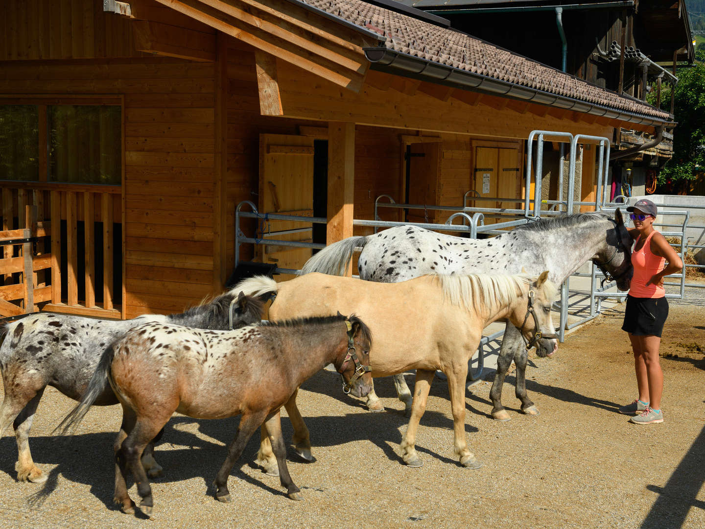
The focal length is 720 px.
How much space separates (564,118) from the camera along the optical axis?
39.3ft

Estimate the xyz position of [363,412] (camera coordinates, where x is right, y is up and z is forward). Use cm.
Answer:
(9, -129, 629)

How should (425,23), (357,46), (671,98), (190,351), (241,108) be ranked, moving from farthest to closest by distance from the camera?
(671,98) → (425,23) → (241,108) → (357,46) → (190,351)

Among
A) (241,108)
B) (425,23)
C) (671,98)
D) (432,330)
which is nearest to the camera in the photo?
(432,330)

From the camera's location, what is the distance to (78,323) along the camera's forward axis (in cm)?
457

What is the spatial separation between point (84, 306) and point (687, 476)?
687 centimetres

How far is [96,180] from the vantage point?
8.69 m

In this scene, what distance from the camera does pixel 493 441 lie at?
18.4 ft

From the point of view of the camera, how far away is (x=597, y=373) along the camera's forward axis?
303 inches

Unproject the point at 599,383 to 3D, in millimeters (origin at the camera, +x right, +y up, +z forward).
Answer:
(2526, -1222, 7352)

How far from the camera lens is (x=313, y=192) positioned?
392 inches

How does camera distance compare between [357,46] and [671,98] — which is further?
[671,98]

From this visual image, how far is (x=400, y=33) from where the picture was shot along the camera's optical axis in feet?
25.1

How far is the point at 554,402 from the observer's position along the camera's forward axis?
673cm

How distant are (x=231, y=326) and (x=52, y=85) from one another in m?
5.49

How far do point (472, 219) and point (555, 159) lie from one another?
1176cm

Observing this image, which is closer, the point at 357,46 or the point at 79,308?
the point at 357,46

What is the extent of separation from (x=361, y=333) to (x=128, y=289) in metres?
4.79

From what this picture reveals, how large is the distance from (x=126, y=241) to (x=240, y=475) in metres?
4.42

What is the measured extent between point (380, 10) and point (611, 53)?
9028 millimetres

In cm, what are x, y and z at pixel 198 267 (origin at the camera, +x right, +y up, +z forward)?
(-173, -4, 805)

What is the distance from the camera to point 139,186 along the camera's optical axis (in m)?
8.27

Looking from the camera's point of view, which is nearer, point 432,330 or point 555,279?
point 432,330
